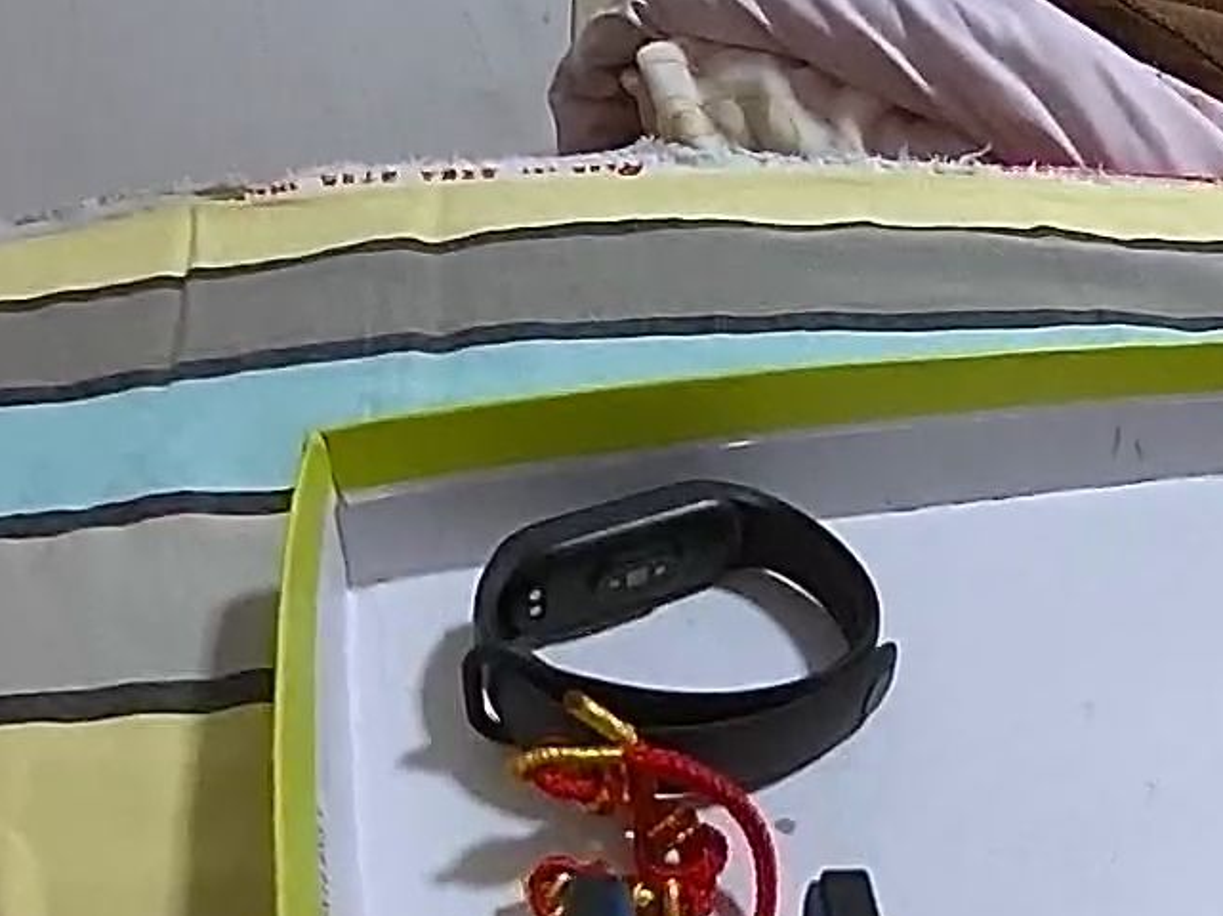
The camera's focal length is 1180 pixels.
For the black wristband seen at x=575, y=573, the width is 0.065 m.
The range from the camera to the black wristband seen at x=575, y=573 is 0.186 m.
